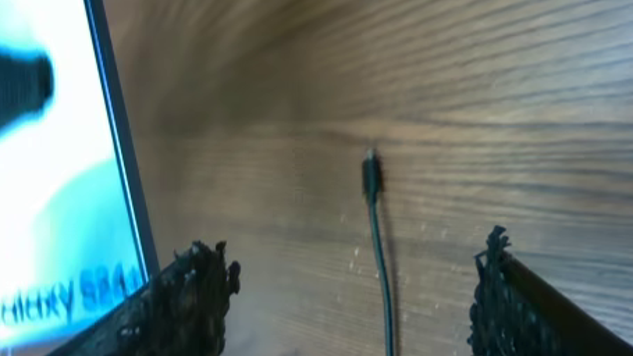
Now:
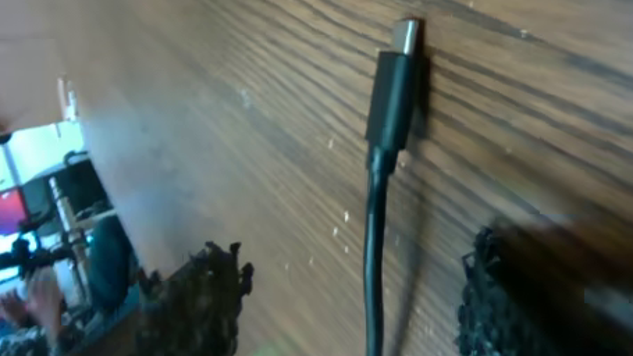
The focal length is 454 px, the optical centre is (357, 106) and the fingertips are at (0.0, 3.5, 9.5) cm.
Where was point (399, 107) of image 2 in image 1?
[373, 177]
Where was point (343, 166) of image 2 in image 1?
[351, 225]
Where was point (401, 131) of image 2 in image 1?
[375, 186]
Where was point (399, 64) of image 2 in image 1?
[370, 163]
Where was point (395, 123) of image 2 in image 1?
[372, 183]
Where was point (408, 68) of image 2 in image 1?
[373, 164]
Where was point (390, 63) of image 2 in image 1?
[366, 164]
